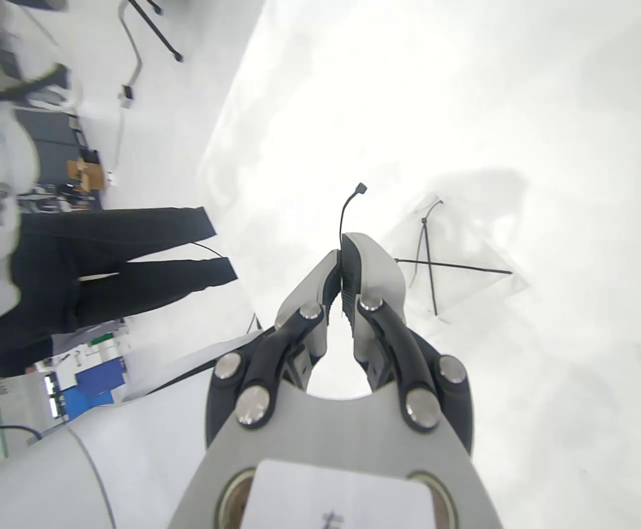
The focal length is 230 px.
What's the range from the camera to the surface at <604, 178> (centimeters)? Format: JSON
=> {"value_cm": 14.5}
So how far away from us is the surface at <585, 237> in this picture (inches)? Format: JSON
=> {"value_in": 6.0}
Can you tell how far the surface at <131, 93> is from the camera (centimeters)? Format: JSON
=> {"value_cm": 222.5}
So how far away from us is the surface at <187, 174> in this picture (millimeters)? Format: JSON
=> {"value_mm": 1879}
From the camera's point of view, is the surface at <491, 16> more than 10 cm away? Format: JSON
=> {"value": true}
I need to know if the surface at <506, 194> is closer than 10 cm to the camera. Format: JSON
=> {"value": false}
